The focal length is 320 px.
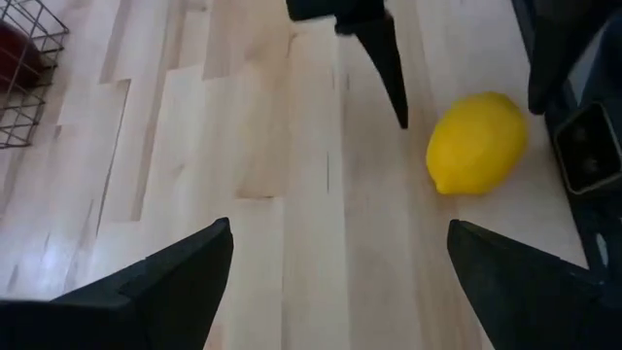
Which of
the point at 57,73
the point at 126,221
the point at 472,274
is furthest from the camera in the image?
the point at 57,73

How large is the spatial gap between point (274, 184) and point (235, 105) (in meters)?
0.088

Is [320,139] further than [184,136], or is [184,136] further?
[184,136]

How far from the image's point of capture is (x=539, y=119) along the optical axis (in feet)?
0.701

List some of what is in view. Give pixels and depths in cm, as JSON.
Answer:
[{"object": "lemon", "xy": [476, 142], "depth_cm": 17.2}]

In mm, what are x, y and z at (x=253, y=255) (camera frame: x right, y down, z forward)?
(-45, 57, 234)

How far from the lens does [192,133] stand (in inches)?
11.24

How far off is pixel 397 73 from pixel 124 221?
9.91 inches

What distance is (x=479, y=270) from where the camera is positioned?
89mm

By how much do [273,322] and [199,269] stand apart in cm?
15.3

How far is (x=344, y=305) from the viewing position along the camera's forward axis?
0.207 metres

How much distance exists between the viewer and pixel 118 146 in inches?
11.95

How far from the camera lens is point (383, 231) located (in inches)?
8.50

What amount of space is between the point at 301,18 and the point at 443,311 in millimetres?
185

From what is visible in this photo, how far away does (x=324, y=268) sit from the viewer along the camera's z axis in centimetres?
21.8

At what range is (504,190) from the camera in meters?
0.205

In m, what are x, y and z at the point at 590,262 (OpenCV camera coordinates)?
(0.160, 0.049, 0.180)

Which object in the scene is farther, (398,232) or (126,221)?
(126,221)
